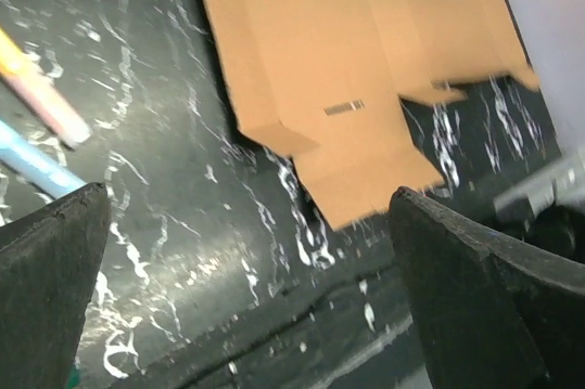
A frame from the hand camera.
If the photo were mistakenly rotated 180 degrees and then flipped left-to-right, which side of centre would the orange-pink marker at (25,80) be on, left or right?
Answer:
left
With pixel columns counted from the left edge, is the orange-pink marker at (25,80)'s column minus the centre column negative or positive?
Answer:
negative
Is the claim 'the blue marker at (14,150) is not on the right side of the photo' correct?
Answer:
yes
To crop the orange-pink marker at (25,80) out of the photo while keeping the blue marker at (14,150), which edge should you trim from: bottom or top?
Answer:
top
